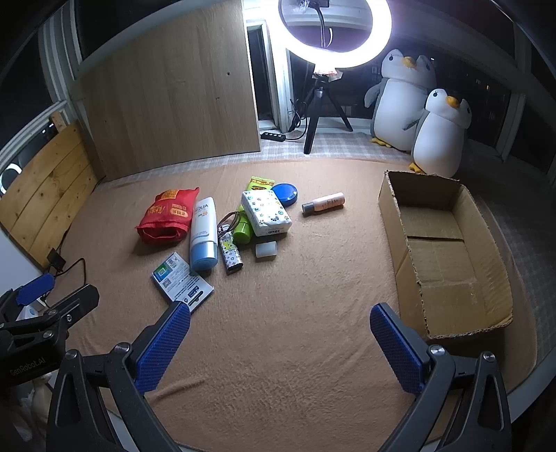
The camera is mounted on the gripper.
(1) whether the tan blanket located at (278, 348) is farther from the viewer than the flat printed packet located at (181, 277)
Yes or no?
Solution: no
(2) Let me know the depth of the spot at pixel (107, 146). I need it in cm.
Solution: 46.7 centimeters
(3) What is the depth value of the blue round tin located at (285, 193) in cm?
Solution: 36.1 centimeters
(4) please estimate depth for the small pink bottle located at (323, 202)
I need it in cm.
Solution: 33.6 centimeters
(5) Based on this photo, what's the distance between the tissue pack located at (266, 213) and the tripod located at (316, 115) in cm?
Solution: 29.2 centimeters
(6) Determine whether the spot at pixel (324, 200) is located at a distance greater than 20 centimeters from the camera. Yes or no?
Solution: yes
